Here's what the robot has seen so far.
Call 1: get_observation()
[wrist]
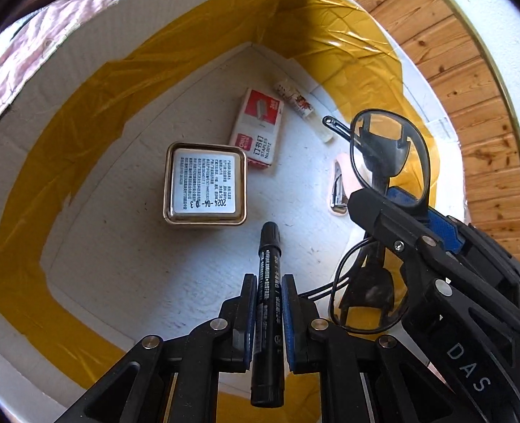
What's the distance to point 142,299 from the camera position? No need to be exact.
I'd estimate 139 mm.
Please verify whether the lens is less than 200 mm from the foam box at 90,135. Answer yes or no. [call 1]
Yes
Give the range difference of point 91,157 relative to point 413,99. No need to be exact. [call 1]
-48 mm.
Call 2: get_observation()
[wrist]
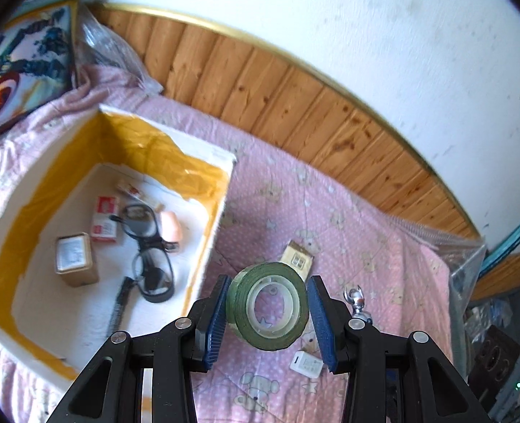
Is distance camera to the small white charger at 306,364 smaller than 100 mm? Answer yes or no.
No
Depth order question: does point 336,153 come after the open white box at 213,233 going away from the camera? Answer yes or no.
Yes
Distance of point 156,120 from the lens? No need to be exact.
Close to 433 mm.
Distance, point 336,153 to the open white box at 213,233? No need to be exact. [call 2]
~473 mm
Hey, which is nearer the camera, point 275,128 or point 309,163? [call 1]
Point 275,128 is closer.
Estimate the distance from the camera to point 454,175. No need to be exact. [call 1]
Around 141 mm.
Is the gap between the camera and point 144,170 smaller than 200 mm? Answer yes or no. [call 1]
Yes
